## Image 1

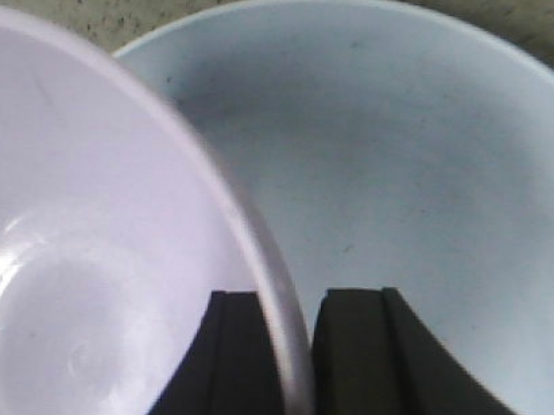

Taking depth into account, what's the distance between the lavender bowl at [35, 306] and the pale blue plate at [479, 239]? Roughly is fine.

11 centimeters.

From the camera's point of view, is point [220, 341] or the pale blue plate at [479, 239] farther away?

The pale blue plate at [479, 239].

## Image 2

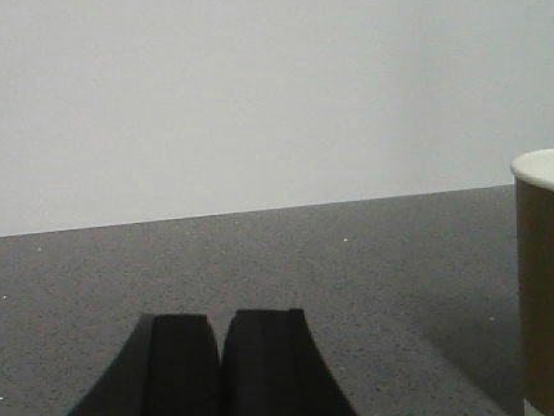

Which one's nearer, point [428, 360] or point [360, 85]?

Point [428, 360].

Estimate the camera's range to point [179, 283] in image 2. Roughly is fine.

52 centimeters.

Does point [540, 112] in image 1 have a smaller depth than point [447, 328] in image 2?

Yes.

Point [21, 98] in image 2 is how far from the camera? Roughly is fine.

62 centimeters.

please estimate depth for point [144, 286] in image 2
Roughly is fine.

52 centimeters.

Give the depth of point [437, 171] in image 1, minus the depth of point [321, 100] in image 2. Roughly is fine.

-51 centimeters.

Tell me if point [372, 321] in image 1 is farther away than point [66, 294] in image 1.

No.

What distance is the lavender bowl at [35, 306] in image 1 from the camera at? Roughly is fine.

16 centimeters.

